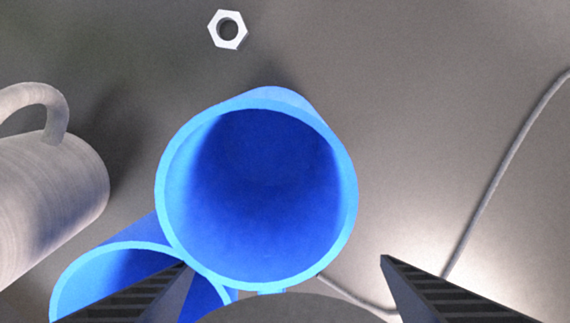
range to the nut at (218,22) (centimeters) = 19.7
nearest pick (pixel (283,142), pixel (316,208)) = pixel (316,208)
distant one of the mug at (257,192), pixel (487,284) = pixel (487,284)
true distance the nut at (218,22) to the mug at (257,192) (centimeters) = 9.9
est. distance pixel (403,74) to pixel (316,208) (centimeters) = 10.8
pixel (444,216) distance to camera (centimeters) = 23.3
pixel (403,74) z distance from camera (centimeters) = 21.1
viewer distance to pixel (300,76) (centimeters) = 21.1
